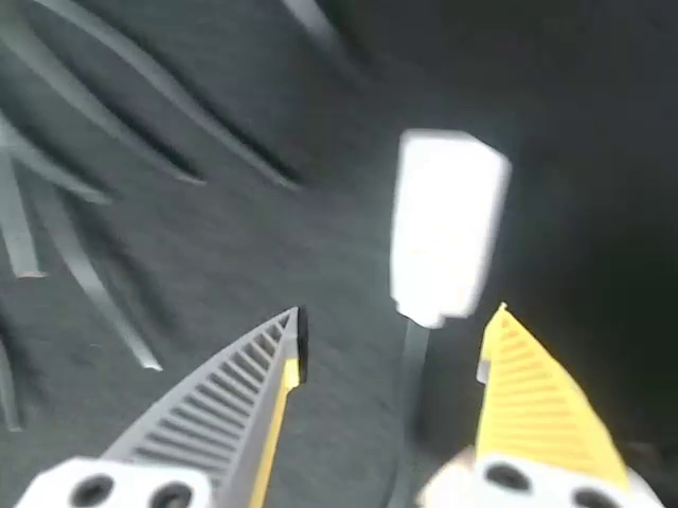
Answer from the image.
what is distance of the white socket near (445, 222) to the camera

6.4 in.

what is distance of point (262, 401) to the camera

3.8 in.

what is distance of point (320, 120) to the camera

6.2 in.

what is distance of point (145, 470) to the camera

2.9 in.

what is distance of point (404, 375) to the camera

7.2 in.

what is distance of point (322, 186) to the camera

6.4 in.

